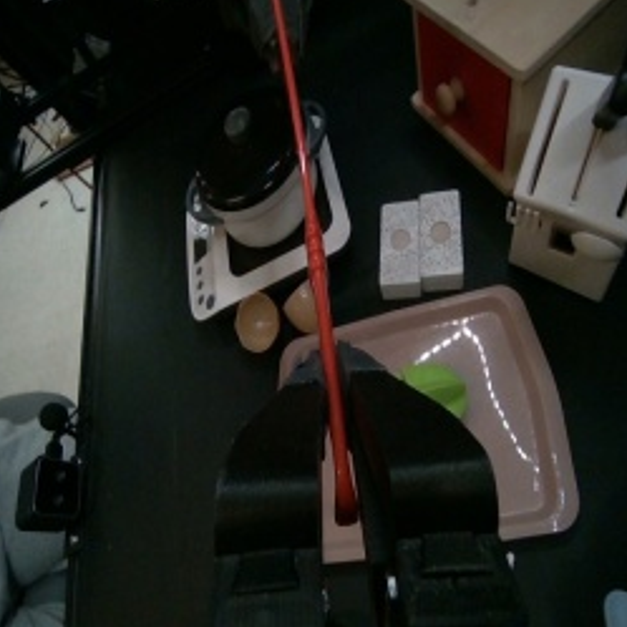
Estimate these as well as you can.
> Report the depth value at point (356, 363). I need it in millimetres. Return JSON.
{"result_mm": 119}
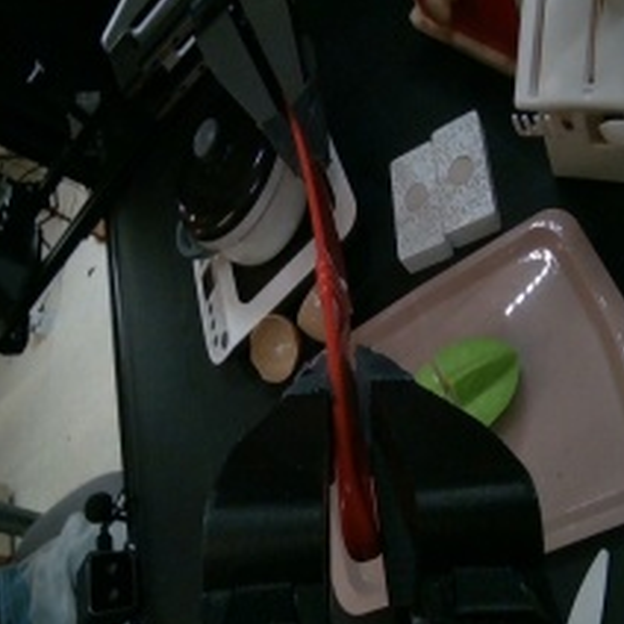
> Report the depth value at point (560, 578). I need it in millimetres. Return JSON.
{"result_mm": 253}
